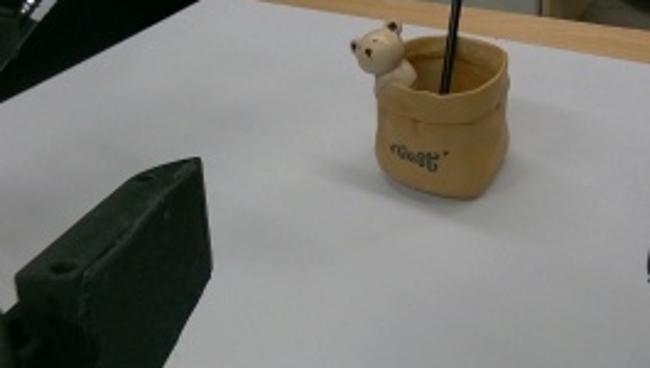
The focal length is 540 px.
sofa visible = No
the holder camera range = 28.1 centimetres
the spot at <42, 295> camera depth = 6.5 centimetres
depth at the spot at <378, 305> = 27.6 centimetres
